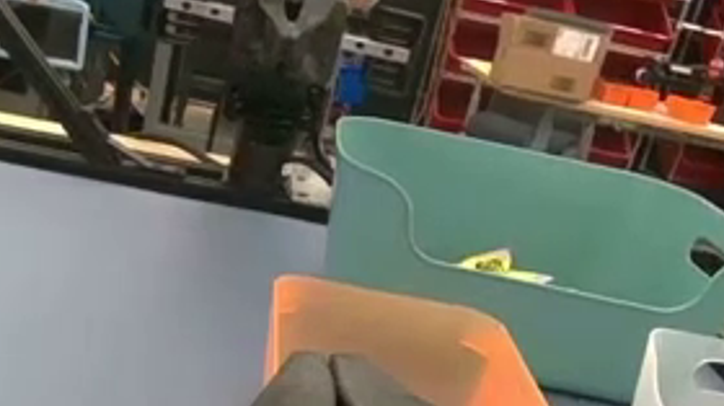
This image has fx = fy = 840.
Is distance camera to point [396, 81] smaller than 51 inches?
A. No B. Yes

B. Yes

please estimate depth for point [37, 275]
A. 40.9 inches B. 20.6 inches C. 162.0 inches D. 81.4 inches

B. 20.6 inches

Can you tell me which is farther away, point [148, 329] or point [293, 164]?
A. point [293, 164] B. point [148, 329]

A. point [293, 164]

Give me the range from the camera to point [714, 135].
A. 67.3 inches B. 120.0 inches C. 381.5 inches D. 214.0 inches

B. 120.0 inches

